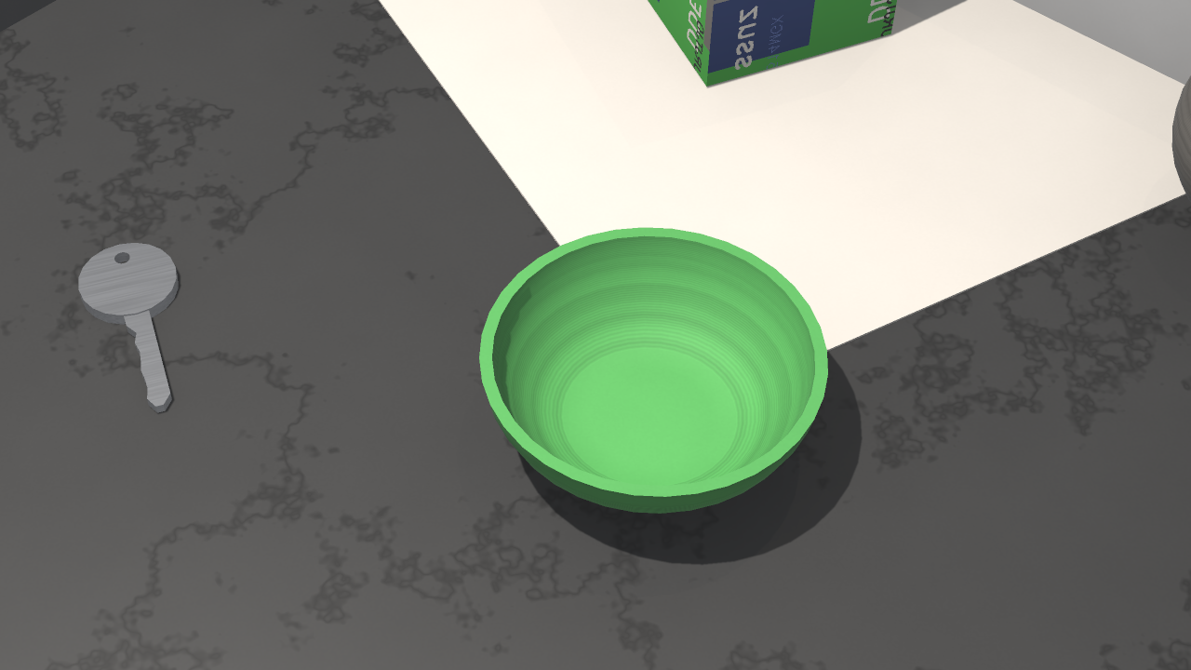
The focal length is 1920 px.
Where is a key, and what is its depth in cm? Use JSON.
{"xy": [133, 302], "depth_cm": 49.1}
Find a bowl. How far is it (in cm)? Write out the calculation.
Pixel: (653, 368)
Edges: (483, 384), (826, 355)
Size in the image = sqrt((826 - 483)^2 + (384 - 355)^2) = 344 px
Real size: about 8.1 cm
Distance from the camera = focal length * real size / size in the image = 1920 * 8.1 / 344 = 45.2 cm
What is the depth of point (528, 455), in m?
0.434
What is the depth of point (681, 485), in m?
0.427
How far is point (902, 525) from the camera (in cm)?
45.6
